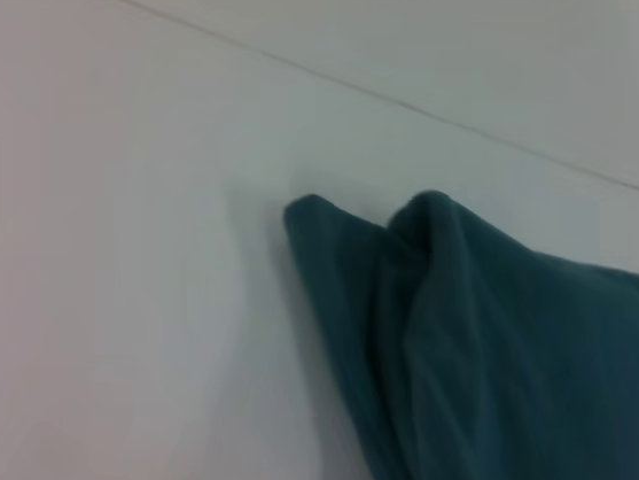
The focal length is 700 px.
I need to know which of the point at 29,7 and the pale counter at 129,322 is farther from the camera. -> Seen from the camera, of the point at 29,7 and the pale counter at 129,322 the further one is the point at 29,7.
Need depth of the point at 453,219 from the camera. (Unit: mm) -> The z-distance from the camera to the point at 453,219 is 257 mm.
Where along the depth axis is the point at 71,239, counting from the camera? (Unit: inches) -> The point at 71,239 appears at a camera distance of 8.3 in.
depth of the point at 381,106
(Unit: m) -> From where the picture was taken, the point at 381,106 is about 0.318 m away.
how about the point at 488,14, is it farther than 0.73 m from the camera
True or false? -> false
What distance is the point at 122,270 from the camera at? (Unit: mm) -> The point at 122,270 has a depth from the camera of 212 mm.
